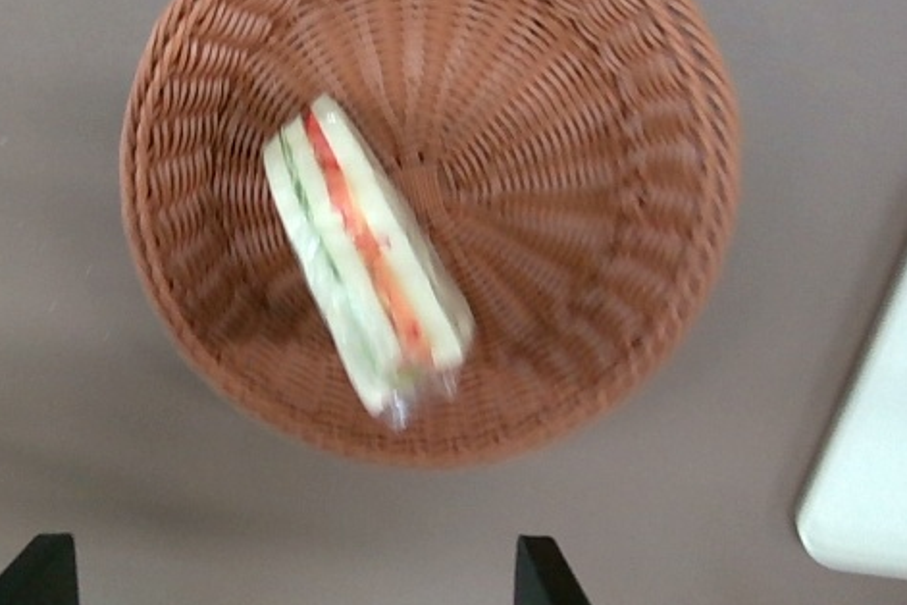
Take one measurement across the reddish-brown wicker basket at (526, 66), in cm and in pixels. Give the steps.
Physical size ≈ 28.9 cm
Opposite edges: (122, 164), (736, 164)
Size in pixels = 736 − 122 = 614 px
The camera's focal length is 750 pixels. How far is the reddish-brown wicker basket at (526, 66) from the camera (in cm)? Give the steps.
Distance = focal length × physical size ÷ size in pixels = 750 × 28.9 ÷ 614 = 35.3 cm
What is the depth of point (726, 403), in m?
0.448
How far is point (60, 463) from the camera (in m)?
0.492
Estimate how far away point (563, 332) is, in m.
0.417
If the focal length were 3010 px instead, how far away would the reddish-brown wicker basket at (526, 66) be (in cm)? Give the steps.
Distance = focal length × physical size ÷ size in pixels = 3010 × 28.9 ÷ 614 = 141.7 cm
